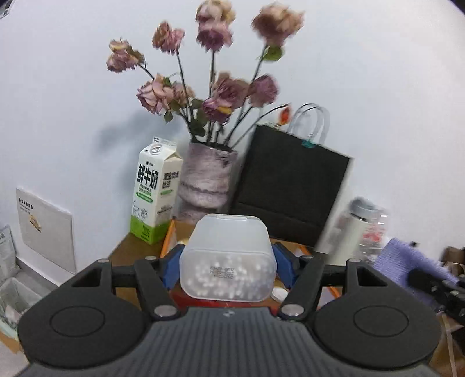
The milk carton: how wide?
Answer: 98 mm
